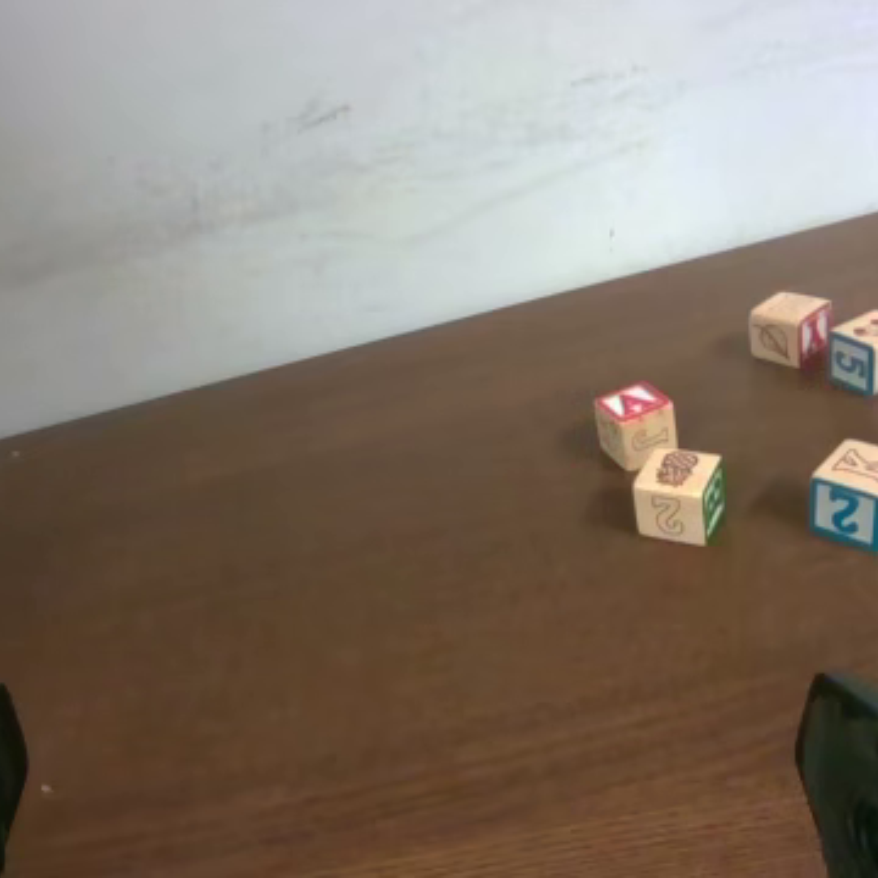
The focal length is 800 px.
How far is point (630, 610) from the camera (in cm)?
32.6
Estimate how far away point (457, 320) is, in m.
0.625
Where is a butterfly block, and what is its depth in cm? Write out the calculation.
Location: (867, 476)
Edges: (851, 546), (876, 446)
Apparent size = √((876 − 851)² + (546 − 446)²) = 103 px
Physical size ≈ 4.2 cm
Depth = focal length × physical size ÷ apparent size = 800 × 4.2 ÷ 103 = 32.6 cm
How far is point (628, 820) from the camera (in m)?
0.251
